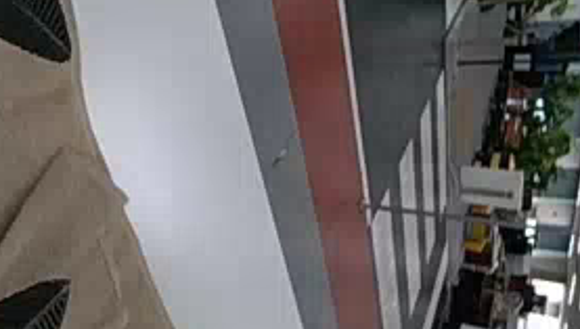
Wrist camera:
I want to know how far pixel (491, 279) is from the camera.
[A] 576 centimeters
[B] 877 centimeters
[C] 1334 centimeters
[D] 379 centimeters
[B]
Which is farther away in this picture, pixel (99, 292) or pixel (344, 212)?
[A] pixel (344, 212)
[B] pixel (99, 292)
[A]
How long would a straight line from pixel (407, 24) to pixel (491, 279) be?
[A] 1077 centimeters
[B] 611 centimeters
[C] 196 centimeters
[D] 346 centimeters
[B]
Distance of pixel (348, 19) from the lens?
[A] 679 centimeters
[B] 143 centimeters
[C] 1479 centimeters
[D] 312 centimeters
[D]
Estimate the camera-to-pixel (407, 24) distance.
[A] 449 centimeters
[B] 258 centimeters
[A]
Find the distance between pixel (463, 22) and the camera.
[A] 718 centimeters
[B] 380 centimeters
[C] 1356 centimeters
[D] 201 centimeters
[A]
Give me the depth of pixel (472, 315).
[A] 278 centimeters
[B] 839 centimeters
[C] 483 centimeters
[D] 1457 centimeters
[B]
